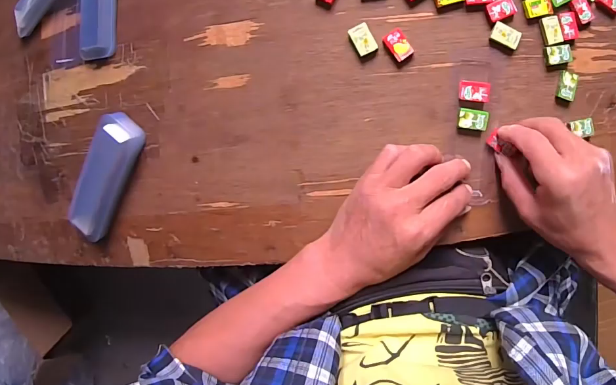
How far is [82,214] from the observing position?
0.382m

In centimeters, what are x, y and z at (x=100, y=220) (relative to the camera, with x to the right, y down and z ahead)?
(-22.1, 3.7, 38.8)

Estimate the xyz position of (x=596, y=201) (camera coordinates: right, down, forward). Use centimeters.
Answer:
(21.3, 1.4, 24.9)

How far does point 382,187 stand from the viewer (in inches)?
12.14

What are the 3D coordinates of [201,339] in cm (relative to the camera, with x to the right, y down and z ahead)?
(-10.0, 13.1, 34.1)

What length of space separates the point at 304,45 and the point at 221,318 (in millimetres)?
249

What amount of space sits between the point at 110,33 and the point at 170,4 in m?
0.069

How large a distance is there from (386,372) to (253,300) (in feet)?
0.443

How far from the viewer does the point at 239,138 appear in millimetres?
365

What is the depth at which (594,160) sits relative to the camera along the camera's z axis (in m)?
0.242

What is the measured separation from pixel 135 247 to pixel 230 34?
243mm

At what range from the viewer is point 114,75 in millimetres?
371

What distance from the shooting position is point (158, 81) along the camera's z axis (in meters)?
0.366

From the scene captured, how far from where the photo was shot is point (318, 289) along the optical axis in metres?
0.330

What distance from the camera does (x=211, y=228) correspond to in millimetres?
394

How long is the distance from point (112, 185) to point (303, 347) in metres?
0.242

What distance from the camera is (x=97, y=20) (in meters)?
0.340
